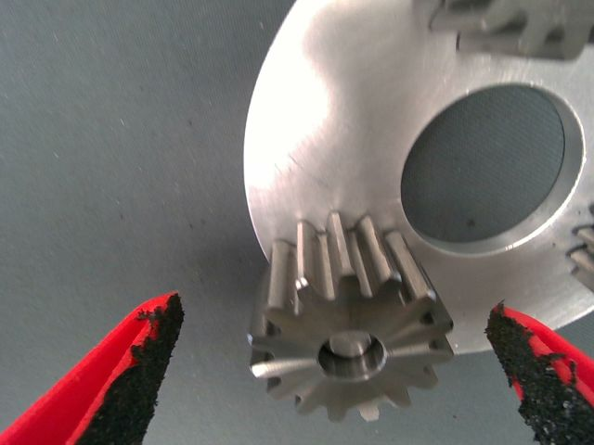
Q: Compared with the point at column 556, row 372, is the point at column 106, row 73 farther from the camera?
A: yep
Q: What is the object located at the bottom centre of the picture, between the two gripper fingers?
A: A metal gear
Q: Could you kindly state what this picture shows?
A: The picture shows a gripper with red and black fingers positioned on either side of a metal gear, which is part of an assembly with a round-holed metal plate on a dark grey surface.
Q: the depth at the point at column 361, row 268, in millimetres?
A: 84 mm
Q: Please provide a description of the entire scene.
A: A flat, silver-coloured metal plate with a large round hole rests on a dark grey surface, with toothed metal gears positioned around it. One gear is clearly visible near the bottom centre, while others are partly cut off at the top right and right edges. Two red gripper fingers with black, textured tips extend into view from the lower left and lower right.
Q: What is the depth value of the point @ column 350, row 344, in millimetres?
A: 92 mm
